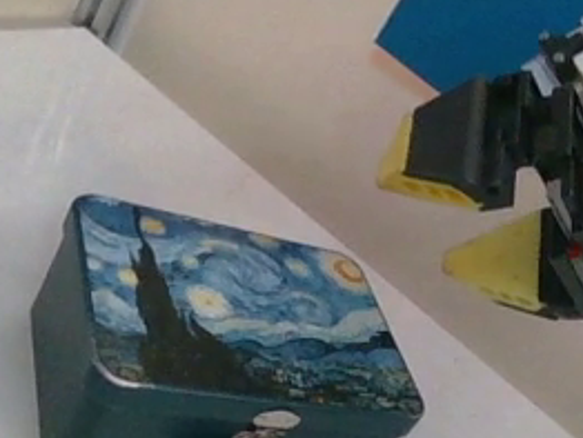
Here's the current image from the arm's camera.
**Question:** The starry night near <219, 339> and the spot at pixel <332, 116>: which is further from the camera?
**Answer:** the spot at pixel <332, 116>

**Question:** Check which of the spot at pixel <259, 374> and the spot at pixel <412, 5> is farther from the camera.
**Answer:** the spot at pixel <412, 5>

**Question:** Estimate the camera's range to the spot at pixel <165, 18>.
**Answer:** ~830 mm

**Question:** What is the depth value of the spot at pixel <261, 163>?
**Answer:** ~806 mm

